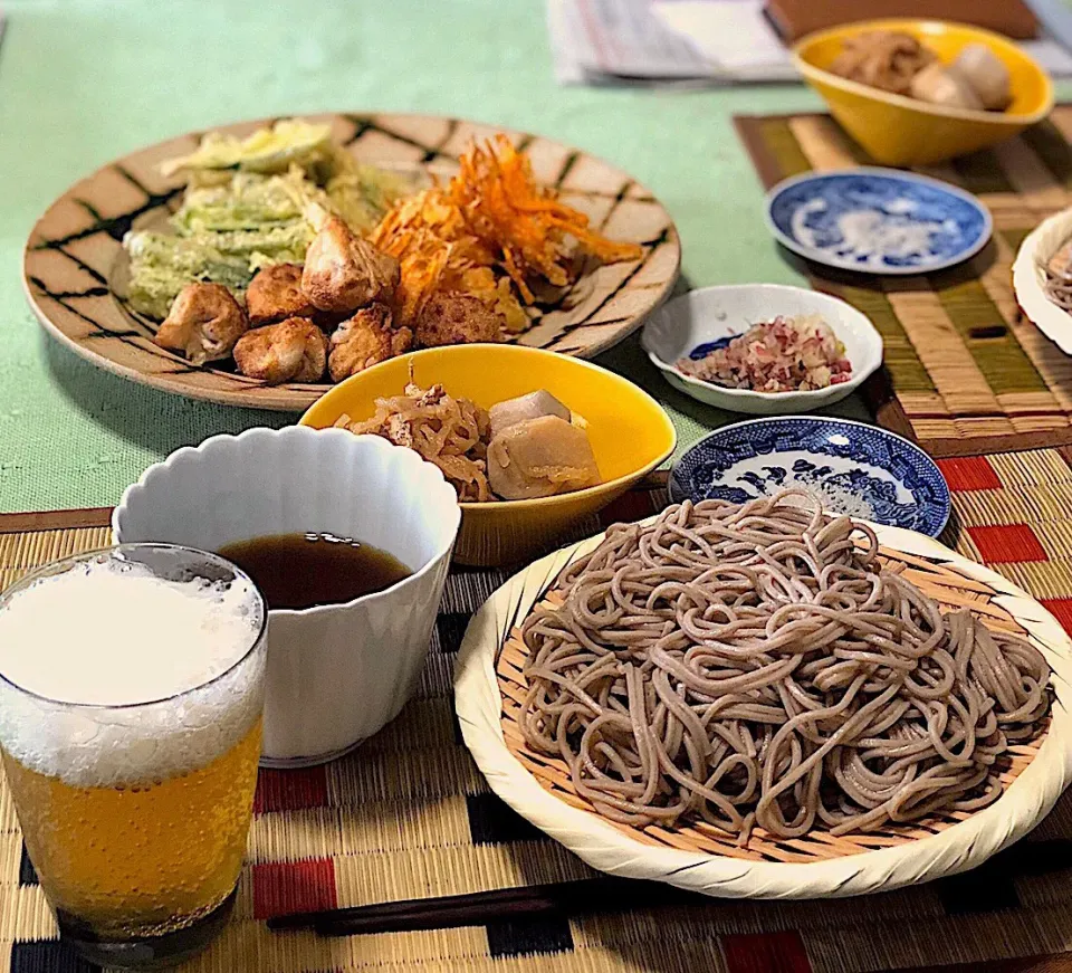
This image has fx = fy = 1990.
What distance is the black chopstick at pixel x=489, y=907 from the camera at?
64.7 centimeters

What's the depth of the green tempura vegetable at pixel x=255, y=209 in this frame?
95.3 centimeters

Estimate how far from the lens the white fluted bowl at pixel x=336, y=501 is.
70.0 centimeters

Calculate the distance from the white fluted bowl at pixel x=336, y=501 to the black chopstick at pixel x=489, y=907.
15.2 centimeters

What is the depth value of the yellow oval bowl at pixel x=508, y=378?
82.7 centimeters

